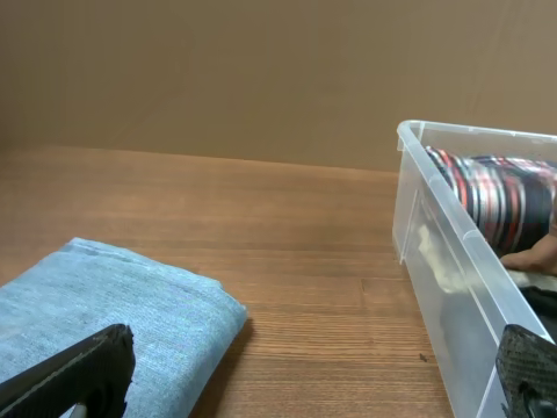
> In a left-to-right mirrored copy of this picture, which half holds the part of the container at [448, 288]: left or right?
Left.
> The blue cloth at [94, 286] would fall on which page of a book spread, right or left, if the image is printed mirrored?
Right.
